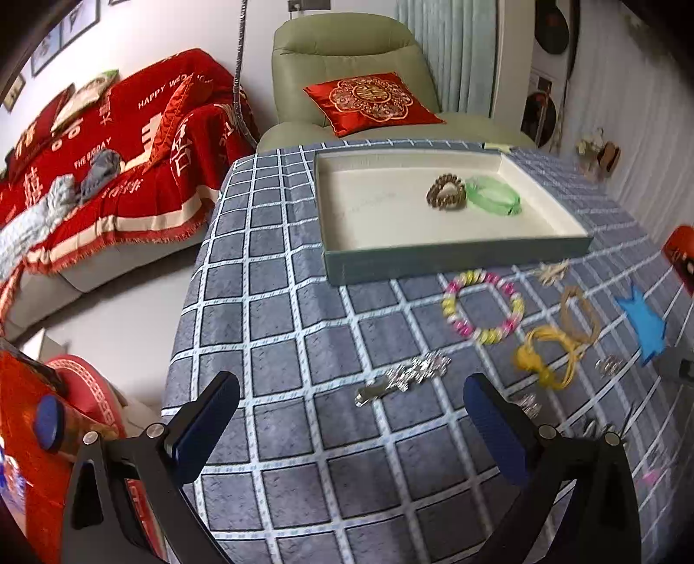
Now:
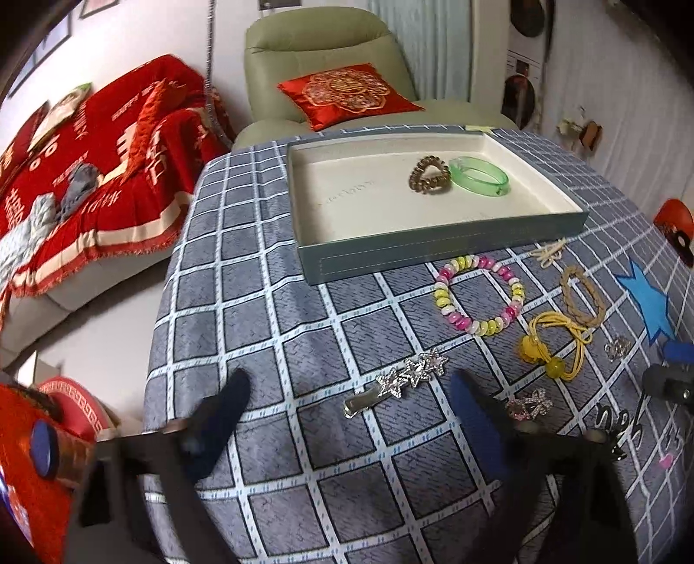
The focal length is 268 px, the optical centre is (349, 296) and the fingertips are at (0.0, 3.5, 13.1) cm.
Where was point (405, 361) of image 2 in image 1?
[412, 360]
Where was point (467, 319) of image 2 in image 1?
[470, 327]
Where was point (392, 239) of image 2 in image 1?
[408, 251]
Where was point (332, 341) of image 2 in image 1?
[349, 338]
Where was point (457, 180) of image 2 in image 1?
[472, 198]
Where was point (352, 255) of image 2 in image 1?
[372, 262]
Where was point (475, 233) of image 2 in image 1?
[484, 250]
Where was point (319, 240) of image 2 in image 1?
[342, 247]
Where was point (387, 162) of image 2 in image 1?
[407, 177]
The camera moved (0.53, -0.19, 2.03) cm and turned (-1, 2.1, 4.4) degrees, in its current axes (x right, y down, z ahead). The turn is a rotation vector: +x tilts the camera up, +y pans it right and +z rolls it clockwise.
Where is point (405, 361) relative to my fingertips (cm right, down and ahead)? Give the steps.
In image 1: (412, 360)
Lens distortion: small
Corrected for the turn = (412, 360) rotated by (1, -2.1, -4.4) degrees = (406, 350)
Shift in y = 350 - 361 = -11 px
Pixels from centre = 350 - 296 = 54 px
Depth = (focal length · move down - pixels from centre · move ahead) / shift = (268 · (-0.19) - 54 · 2.03) / (-11) = (-50.92 - 109.62) / (-11) = -160.54 / (-11) = 14.6 cm
Right of the camera ≈ 3.1 cm
Down from the camera ≈ 3.7 cm
From the fingertips = (right, down, depth) - fingertips = (3.1, 3.7, 14.6) - (0.0, 3.5, 13.1) = (3.1, 0.2, 1.5) cm
Between the fingers? maybe
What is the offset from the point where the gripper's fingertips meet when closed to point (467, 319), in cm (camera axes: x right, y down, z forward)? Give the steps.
In image 1: (470, 327)
Lens distortion: small
Corrected for the turn = (470, 327) rotated by (1, -2.1, -4.4) degrees = (460, 313)
Shift in x = 460 - 467 = -7 px, too small to triangulate
Estimated depth ≈ 15.0 cm
Right of the camera ≈ 7.1 cm
Down from the camera ≈ 1.3 cm
From the fingertips = (right, down, depth) - fingertips = (7.1, 1.3, 15.0) - (0.0, 3.5, 13.1) = (7.1, -2.2, 1.9) cm
Between the fingers? no
